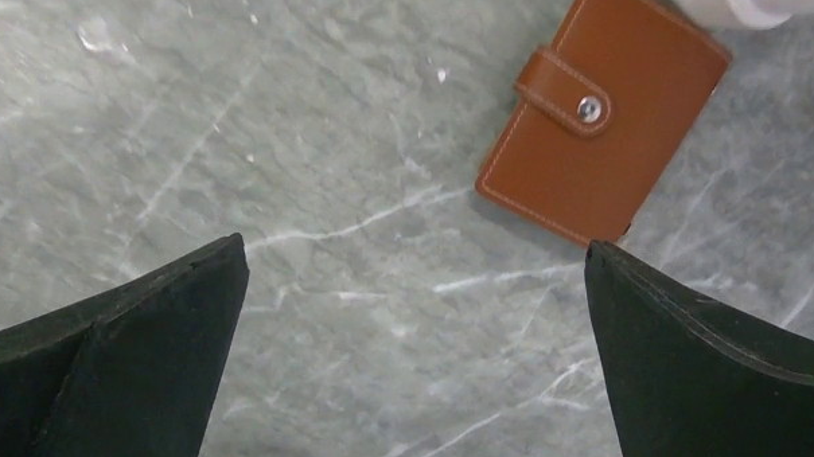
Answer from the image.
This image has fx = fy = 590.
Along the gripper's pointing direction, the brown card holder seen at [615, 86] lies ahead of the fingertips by 0.103 m.
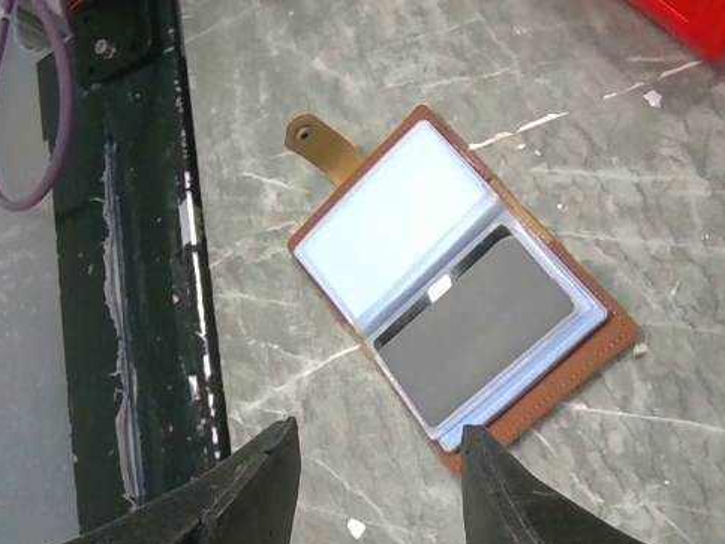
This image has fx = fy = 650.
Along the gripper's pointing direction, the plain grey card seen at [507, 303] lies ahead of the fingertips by 0.126 m.
